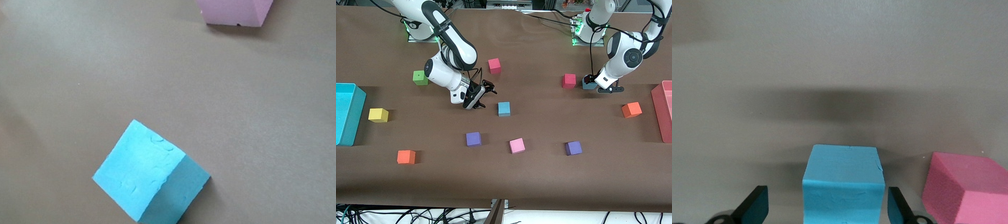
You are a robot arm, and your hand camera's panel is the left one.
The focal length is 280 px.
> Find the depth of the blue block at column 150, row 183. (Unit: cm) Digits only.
20.7
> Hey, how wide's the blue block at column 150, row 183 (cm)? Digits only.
8.4
